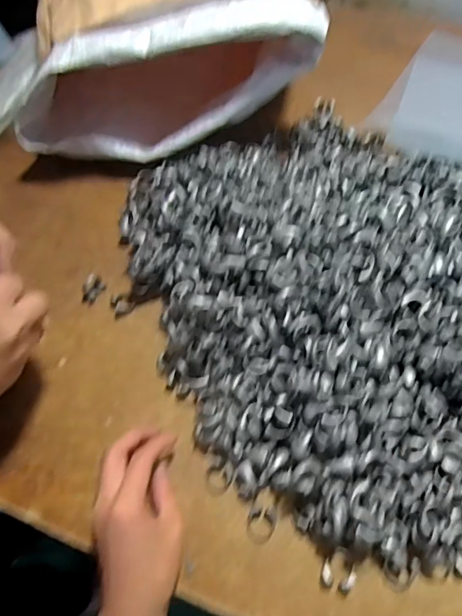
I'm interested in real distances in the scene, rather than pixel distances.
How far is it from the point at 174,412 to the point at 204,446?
43 millimetres

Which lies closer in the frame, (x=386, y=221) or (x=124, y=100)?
(x=386, y=221)

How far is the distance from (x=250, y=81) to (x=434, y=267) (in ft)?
0.947

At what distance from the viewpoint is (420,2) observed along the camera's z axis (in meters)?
0.686

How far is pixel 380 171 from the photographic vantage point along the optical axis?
480 mm

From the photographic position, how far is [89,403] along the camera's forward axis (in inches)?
17.57

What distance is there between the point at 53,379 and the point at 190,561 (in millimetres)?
201

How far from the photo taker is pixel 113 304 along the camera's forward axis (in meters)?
0.483

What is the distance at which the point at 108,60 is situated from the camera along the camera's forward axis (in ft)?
1.514

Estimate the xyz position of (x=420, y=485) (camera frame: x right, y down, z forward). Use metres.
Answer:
(0.144, 0.135, 0.364)

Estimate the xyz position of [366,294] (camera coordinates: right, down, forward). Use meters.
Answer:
(0.113, -0.011, 0.398)

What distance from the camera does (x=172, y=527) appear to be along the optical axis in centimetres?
36.1

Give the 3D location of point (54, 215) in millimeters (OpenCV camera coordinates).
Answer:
(-194, -103, 547)

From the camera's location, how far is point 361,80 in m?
0.620

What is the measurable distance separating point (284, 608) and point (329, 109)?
1.735 feet

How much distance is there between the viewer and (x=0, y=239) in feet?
1.363

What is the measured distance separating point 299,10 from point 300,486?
431mm

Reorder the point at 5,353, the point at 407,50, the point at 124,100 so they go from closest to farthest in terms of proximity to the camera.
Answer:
the point at 5,353, the point at 124,100, the point at 407,50

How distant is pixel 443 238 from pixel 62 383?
36.1 cm

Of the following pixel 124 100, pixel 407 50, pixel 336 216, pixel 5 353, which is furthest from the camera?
pixel 407 50

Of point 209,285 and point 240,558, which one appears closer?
point 240,558

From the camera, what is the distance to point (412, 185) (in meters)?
0.466

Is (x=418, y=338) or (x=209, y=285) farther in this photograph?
(x=209, y=285)
